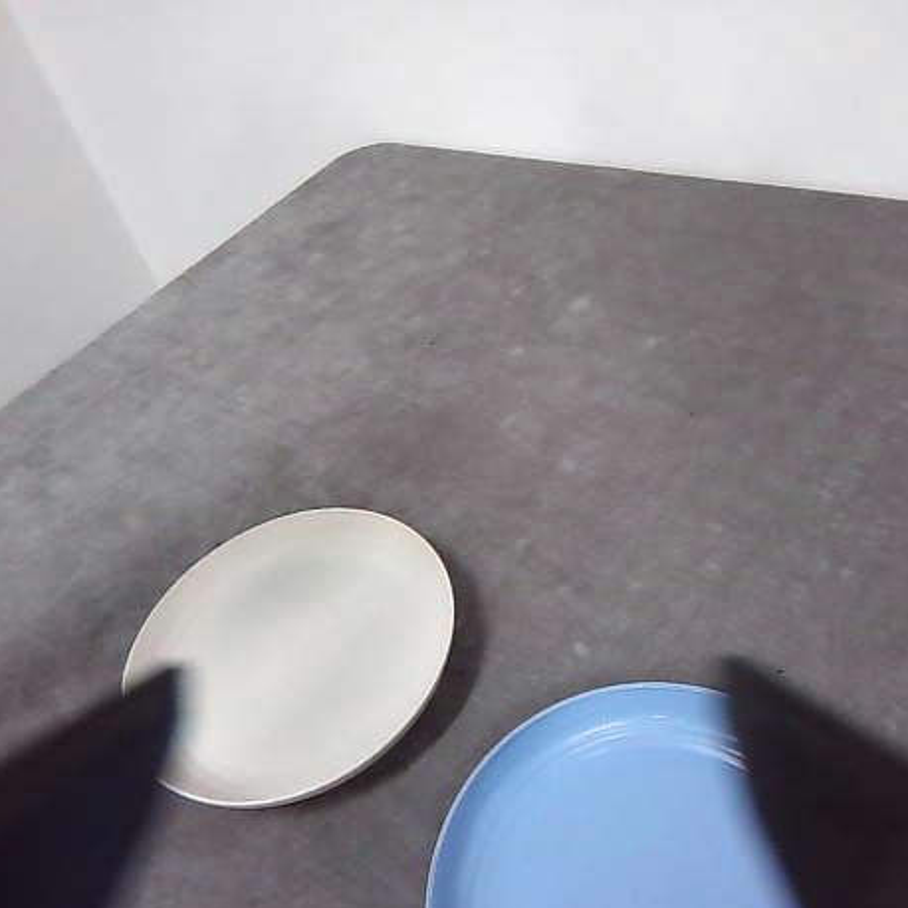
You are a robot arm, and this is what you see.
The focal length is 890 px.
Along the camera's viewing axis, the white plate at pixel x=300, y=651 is 520 mm out.
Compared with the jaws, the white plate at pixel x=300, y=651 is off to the left.
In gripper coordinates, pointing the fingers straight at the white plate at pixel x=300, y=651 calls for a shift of 88 mm left and 213 mm down.
